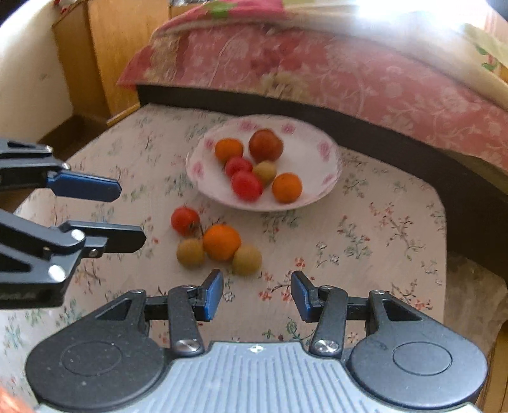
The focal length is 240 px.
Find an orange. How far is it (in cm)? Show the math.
Location: (221, 242)
Edges: (210, 257), (231, 226)
Span in the image = sqrt((231 - 210)**2 + (257 - 226)**2) = 37 px
Physical span ~ 3.3 cm
Distance = focal length * physical span / span in the image = 240 * 3.3 / 37 = 21.4 cm
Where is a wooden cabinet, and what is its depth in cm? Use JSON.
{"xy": [105, 57], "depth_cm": 54.3}
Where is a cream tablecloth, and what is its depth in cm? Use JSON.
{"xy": [381, 222], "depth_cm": 23.9}
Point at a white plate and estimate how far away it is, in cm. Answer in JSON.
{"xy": [317, 149], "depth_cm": 29.3}
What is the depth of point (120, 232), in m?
0.12
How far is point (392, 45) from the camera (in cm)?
21.2
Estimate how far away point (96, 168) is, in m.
0.31
